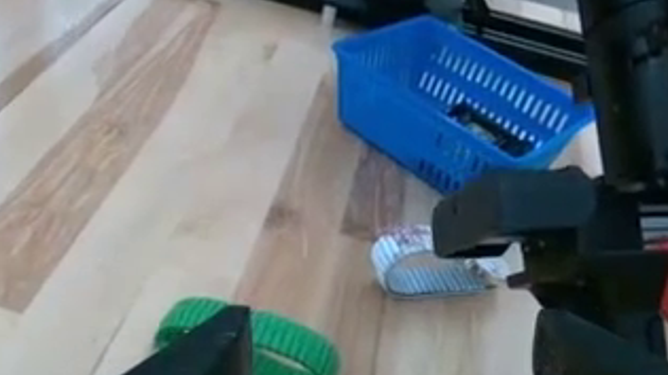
- Say the depth of pixel (306, 236). Answer in mm.
- 395 mm.
- Which is closer to the camera if you compare pixel (261, 215) and pixel (336, 117)?
- Pixel (261, 215).
- What distance is pixel (280, 159) from the camera at, in mm?
- 447 mm.
- What's the distance from my viewpoint to pixel (641, 278), in mm?
- 206 mm.
- At what distance from the camera does pixel (64, 289) appear, in mm?
- 328 mm.
- Camera-to-pixel (420, 268) range, in mm?
- 358 mm.
- Compute the norm of the vector from pixel (64, 289) to pixel (420, 268). Answer in mm.
- 177 mm.
